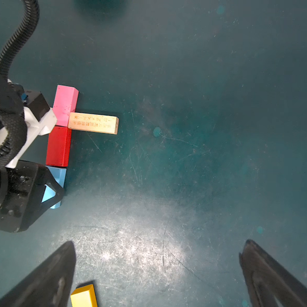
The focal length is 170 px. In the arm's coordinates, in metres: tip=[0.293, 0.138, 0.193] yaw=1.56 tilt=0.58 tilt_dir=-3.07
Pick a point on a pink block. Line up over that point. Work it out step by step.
Pink block: pixel (64, 105)
Going straight down, the gripper lands at: (160, 202)
Offset right in the picture ~ -0.154 m
Offset up in the picture ~ 0.143 m
Picture right, in the arm's axes = (cos(yaw), sin(yaw)) = (cos(1.56), sin(1.56)) = (0.011, 1.000)
Picture up, in the arm's axes = (-sin(yaw), cos(yaw)) = (-1.000, 0.011)
Move = offset right * picture right + offset up * picture up = -0.154 * (0.011, 1.000) + 0.143 * (-1.000, 0.011) = (-0.145, -0.152) m
Goal = tip + move = (0.293, 0.138) + (-0.145, -0.152) = (0.148, -0.014) m
Length of the move = sqrt((-0.145)**2 + (-0.152)**2) = 0.210 m
Lined up to begin with (within 0.02 m)? 0.210 >= 0.02, so no
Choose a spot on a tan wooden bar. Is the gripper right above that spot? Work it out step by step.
Tan wooden bar: pixel (94, 123)
Going straight down, the gripper lands at: (160, 202)
Offset right in the picture ~ -0.105 m
Offset up in the picture ~ 0.116 m
Picture right, in the arm's axes = (cos(yaw), sin(yaw)) = (cos(1.56), sin(1.56)) = (0.011, 1.000)
Picture up, in the arm's axes = (-sin(yaw), cos(yaw)) = (-1.000, 0.011)
Move = offset right * picture right + offset up * picture up = -0.105 * (0.011, 1.000) + 0.116 * (-1.000, 0.011) = (-0.117, -0.104) m
Goal = tip + move = (0.293, 0.138) + (-0.117, -0.104) = (0.176, 0.034) m
Length of the move = sqrt((-0.117)**2 + (-0.104)**2) = 0.157 m
Lined up (within 0.02 m)? 0.157 >= 0.02, so no
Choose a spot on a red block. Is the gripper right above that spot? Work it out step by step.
Red block: pixel (58, 145)
Going straight down, the gripper lands at: (160, 202)
Offset right in the picture ~ -0.163 m
Offset up in the picture ~ 0.083 m
Picture right, in the arm's axes = (cos(yaw), sin(yaw)) = (cos(1.56), sin(1.56)) = (0.011, 1.000)
Picture up, in the arm's axes = (-sin(yaw), cos(yaw)) = (-1.000, 0.011)
Move = offset right * picture right + offset up * picture up = -0.163 * (0.011, 1.000) + 0.083 * (-1.000, 0.011) = (-0.085, -0.162) m
Goal = tip + move = (0.293, 0.138) + (-0.085, -0.162) = (0.208, -0.024) m
Length of the move = sqrt((-0.085)**2 + (-0.162)**2) = 0.183 m
Lined up (within 0.02 m)? 0.183 >= 0.02, so no
